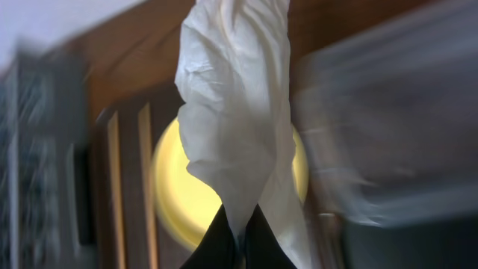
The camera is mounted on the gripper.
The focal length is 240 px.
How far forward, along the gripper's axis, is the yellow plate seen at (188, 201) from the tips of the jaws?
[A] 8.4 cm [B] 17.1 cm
[B] 17.1 cm
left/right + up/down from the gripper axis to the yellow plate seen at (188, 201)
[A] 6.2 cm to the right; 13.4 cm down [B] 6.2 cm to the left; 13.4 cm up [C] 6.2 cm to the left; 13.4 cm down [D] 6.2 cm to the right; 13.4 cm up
[C] 6.2 cm to the left; 13.4 cm down
